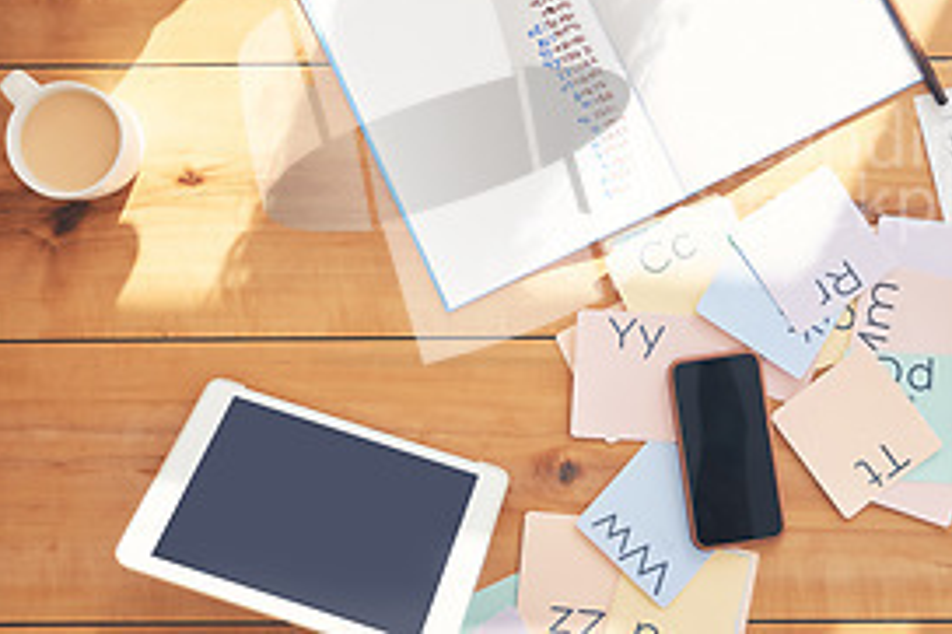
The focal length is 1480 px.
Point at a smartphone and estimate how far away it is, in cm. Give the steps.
Pixel: (726, 450)
Endpoints: (712, 359), (740, 541)
Apparent size = √((740 - 712)² + (541 - 359)²) = 184 px
Real size ≈ 13.9 cm
Depth = focal length × real size / apparent size = 1480 × 13.9 / 184 = 111.8 cm
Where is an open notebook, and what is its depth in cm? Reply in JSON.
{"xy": [600, 36], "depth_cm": 118.8}
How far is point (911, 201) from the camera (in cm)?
117.0
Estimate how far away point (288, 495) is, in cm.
107.5
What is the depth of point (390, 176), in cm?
116.3
